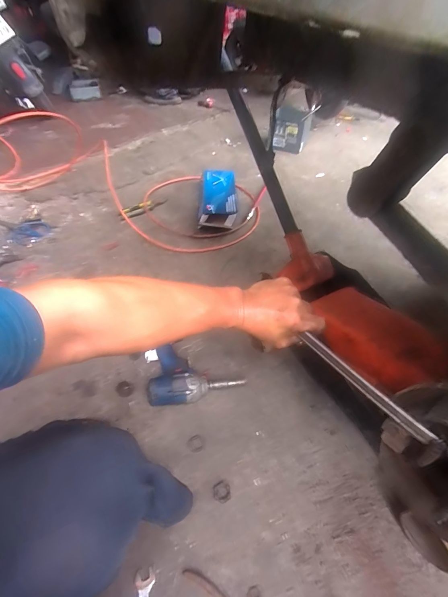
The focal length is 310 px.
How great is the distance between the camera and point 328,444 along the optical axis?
0.604 m

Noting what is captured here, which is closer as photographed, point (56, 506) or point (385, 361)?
point (56, 506)

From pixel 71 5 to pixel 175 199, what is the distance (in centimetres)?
85.3

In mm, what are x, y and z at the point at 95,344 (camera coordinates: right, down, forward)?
(-114, 41, 272)

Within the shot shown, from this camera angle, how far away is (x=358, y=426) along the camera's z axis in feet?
2.066

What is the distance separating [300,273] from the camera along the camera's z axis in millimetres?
699

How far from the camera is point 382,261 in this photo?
1011 millimetres

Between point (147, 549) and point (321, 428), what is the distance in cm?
37.3

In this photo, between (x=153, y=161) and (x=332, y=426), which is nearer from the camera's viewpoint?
(x=332, y=426)

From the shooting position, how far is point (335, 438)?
613mm

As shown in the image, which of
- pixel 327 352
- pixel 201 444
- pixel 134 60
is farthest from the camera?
pixel 201 444

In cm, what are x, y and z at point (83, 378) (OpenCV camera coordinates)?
(-31.4, 18.0, 68.8)

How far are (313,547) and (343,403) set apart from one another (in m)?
0.263

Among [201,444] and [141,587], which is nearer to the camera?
[141,587]

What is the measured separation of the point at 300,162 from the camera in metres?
1.509

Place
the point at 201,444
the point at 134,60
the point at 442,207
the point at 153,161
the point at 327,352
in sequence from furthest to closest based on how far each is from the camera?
1. the point at 153,161
2. the point at 442,207
3. the point at 201,444
4. the point at 134,60
5. the point at 327,352

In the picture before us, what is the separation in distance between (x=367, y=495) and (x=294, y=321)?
412mm

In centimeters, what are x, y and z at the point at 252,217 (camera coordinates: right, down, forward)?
(10.5, -29.6, 112.1)

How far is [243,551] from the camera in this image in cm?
49.7

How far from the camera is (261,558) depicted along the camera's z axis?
0.492m

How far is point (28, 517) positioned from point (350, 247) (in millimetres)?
1095

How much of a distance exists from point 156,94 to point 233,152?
2.760 feet

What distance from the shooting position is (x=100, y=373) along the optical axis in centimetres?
69.6
